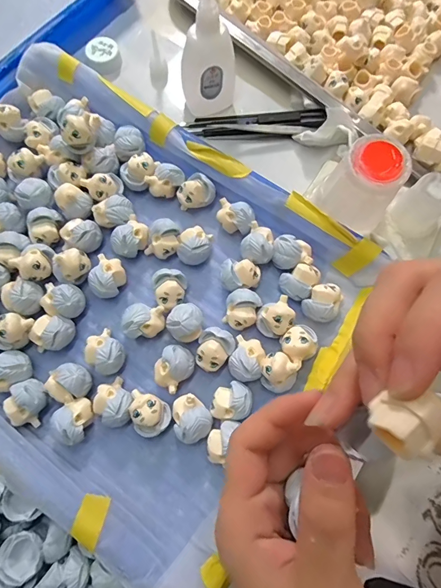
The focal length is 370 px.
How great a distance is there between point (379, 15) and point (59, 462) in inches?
17.16

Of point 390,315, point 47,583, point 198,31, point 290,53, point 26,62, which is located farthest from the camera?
point 290,53

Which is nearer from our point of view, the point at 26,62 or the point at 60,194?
the point at 60,194

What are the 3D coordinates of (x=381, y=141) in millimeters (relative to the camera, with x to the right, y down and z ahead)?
(101, -96, 229)

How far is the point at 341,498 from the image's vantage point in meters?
0.131

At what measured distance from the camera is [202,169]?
0.909 ft

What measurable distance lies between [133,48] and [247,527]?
37.9 cm

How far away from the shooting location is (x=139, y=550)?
0.204 meters

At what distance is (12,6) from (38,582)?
450 mm

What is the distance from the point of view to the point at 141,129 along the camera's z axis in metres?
0.284

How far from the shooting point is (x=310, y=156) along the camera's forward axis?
0.308 m

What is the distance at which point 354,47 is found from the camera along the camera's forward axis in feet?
0.988

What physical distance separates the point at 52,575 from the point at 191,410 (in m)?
0.113

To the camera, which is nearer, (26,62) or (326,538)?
(326,538)

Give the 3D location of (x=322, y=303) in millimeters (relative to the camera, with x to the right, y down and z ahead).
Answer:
(67, 6, 244)

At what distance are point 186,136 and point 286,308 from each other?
0.489 feet

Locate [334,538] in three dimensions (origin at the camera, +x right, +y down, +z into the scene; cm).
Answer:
(3.9, 8.5, 12.7)

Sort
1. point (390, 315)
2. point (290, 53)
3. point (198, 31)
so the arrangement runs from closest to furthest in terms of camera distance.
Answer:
point (390, 315), point (198, 31), point (290, 53)

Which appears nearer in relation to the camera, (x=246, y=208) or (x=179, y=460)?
(x=179, y=460)

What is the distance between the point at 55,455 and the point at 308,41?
0.385 m

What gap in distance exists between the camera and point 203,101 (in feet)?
0.993

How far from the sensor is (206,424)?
0.226 metres

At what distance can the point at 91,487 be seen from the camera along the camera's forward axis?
0.718 feet
